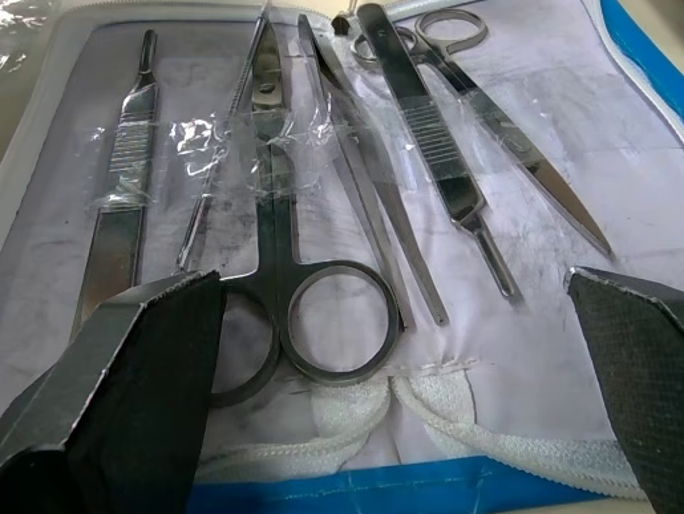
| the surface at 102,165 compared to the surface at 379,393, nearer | surface at 379,393 |
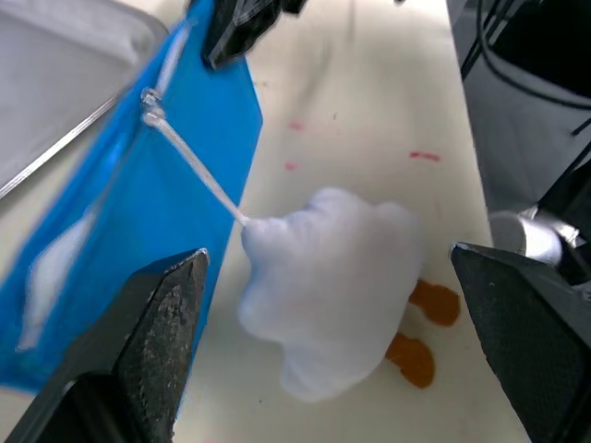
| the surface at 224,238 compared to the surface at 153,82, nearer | surface at 153,82 |
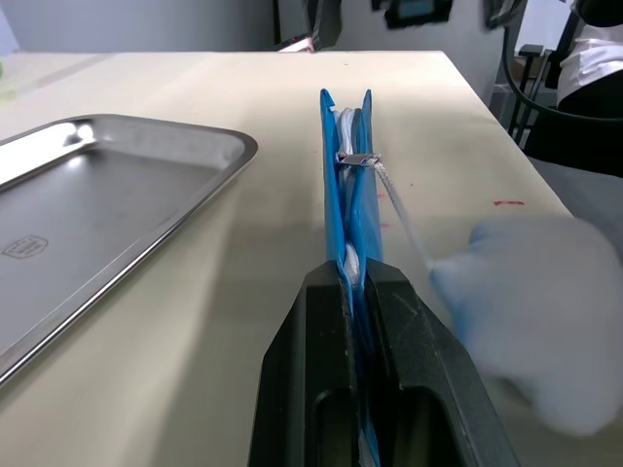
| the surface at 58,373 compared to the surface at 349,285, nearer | surface at 349,285 |
